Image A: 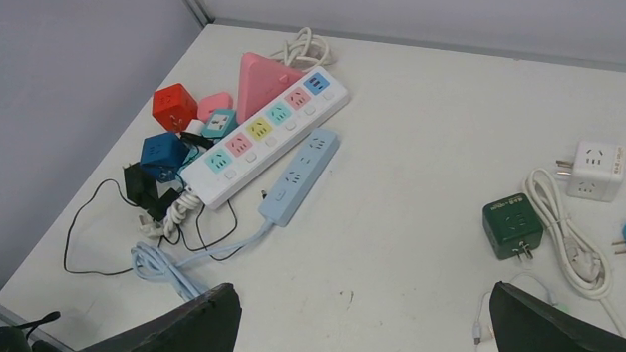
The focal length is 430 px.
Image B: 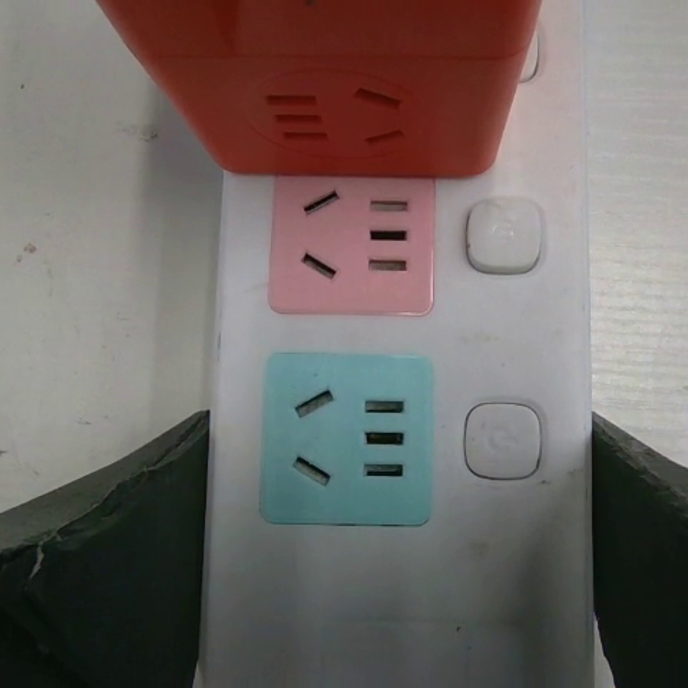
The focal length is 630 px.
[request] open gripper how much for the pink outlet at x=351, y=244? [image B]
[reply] 3.3 centimetres.
